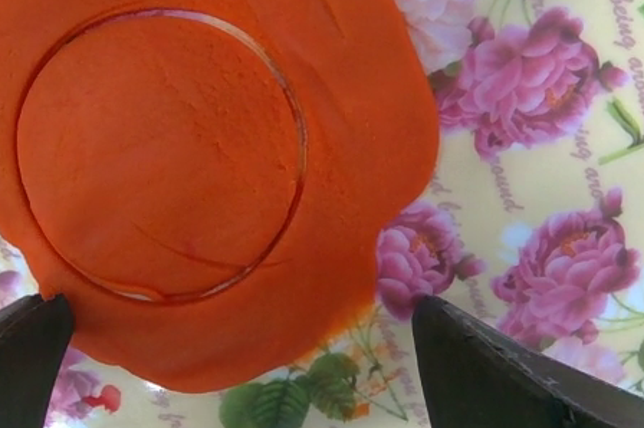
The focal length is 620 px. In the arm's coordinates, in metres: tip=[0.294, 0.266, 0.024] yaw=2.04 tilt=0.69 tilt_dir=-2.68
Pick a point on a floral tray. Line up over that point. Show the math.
Floral tray: pixel (627, 220)
Spot straight below the gripper: (232, 309)
Error right in the picture ≈ 0.094 m
Error up in the picture ≈ 0.023 m
Picture right, in the arm's axes = (cos(yaw), sin(yaw)) = (cos(2.04), sin(2.04)) = (-0.452, 0.892)
Picture up, in the arm's axes = (-sin(yaw), cos(yaw)) = (-0.892, -0.452)
Move = error right × picture right + error up × picture up = 0.094 × (-0.452, 0.892) + 0.023 × (-0.892, -0.452) = (-0.063, 0.073) m
Goal = tip + move = (0.294, 0.266) + (-0.063, 0.073) = (0.231, 0.339) m
Distance to move = √((-0.063)² + 0.073²) = 0.096 m
Lined up before moving (within 0.02 m)? 0.096 ≥ 0.02, so no
